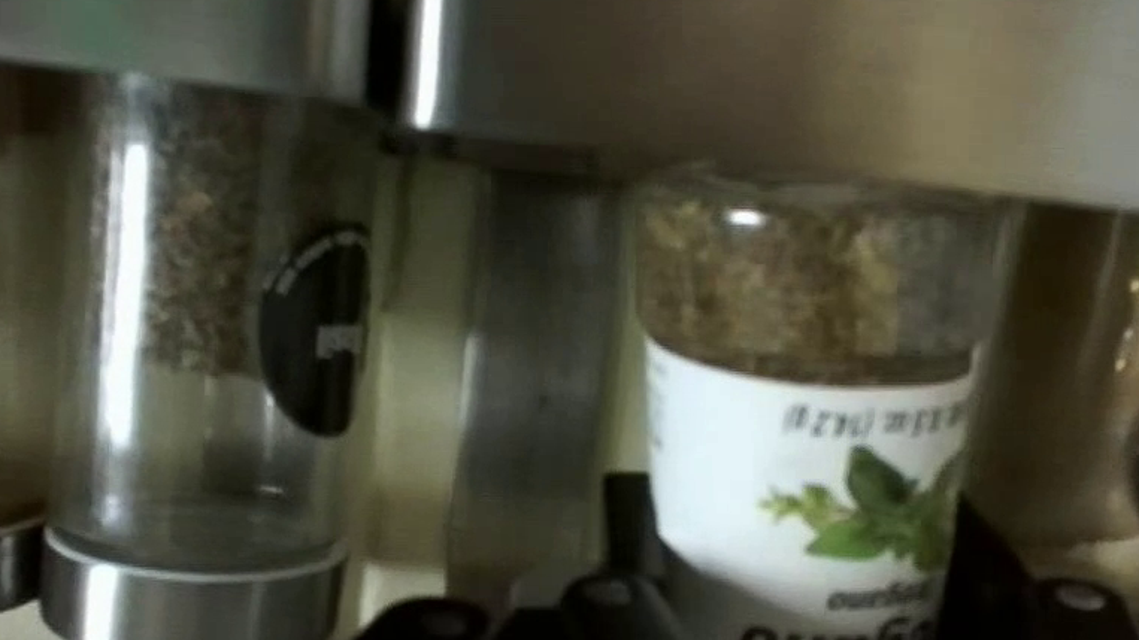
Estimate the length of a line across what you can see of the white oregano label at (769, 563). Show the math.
Real span ~ 3.3 cm
Edges: (674, 554), (942, 581)
Span in pixels = sqrt((942 - 674)**2 + (581 - 554)**2) = 269 px
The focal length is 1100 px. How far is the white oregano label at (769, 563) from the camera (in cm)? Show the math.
Distance = focal length * real span / span in pixels = 1100 * 3.3 / 269 = 13.5 cm
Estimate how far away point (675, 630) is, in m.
0.118
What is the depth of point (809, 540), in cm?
13.1
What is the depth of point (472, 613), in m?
0.120
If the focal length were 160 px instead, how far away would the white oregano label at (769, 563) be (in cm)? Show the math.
Distance = focal length * real span / span in pixels = 160 * 3.3 / 269 = 2.0 cm
